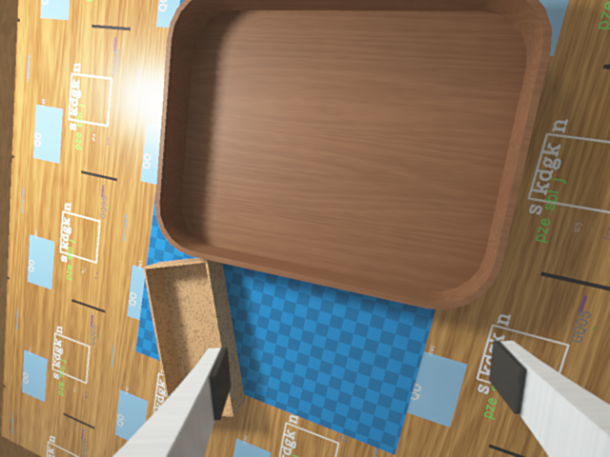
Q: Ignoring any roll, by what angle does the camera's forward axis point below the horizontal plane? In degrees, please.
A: 72 degrees
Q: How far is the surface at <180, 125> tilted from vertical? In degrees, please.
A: 0 degrees
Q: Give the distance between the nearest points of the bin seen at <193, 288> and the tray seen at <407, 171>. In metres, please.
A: 0.004 metres
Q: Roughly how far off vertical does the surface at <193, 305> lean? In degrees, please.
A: 90 degrees
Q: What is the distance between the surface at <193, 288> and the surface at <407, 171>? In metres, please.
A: 0.250 metres
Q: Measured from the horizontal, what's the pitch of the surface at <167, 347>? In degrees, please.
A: 90 degrees
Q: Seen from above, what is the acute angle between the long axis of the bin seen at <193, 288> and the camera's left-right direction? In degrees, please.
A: 81 degrees
